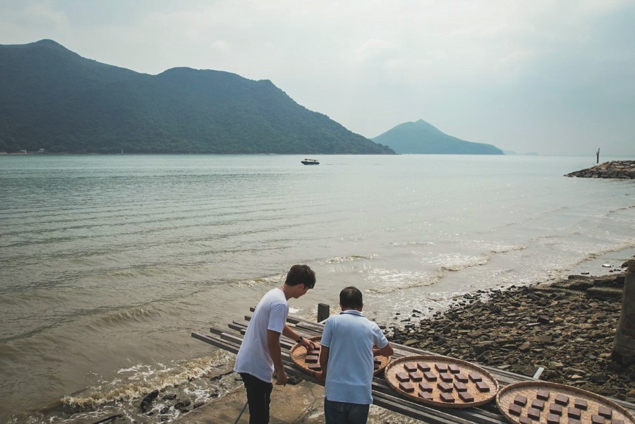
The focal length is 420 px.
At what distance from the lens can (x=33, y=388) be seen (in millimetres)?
8438

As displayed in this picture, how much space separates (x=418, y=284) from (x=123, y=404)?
1122 cm

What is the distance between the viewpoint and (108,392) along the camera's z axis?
8219 mm

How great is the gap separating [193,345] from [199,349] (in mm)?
352

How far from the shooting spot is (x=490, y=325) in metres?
11.3

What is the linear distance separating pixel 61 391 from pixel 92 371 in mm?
850

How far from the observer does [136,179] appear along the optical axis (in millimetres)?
63031

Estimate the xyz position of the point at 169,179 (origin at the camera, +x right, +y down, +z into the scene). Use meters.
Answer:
(-22.81, -4.97, 64.50)

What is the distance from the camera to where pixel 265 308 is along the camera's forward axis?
15.2ft

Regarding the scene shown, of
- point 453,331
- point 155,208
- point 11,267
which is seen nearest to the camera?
point 453,331

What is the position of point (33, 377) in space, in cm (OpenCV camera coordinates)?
(-606, 352, 891)

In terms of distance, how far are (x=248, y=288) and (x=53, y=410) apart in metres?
7.93

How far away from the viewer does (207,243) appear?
72.3ft

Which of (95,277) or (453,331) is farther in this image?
(95,277)

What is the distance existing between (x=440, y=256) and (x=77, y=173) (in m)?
71.2

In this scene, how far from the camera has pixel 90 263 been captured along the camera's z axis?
57.9 feet

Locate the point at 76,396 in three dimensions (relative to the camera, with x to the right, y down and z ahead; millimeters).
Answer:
(-4681, 3579, 8125)

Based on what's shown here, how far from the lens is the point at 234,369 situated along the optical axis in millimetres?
4820

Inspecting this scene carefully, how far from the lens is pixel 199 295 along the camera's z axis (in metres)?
14.3

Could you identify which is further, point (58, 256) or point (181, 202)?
point (181, 202)

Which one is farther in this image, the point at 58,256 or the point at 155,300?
the point at 58,256

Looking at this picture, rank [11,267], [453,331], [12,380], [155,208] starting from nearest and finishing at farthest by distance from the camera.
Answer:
1. [12,380]
2. [453,331]
3. [11,267]
4. [155,208]

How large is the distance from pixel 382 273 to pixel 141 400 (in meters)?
11.5
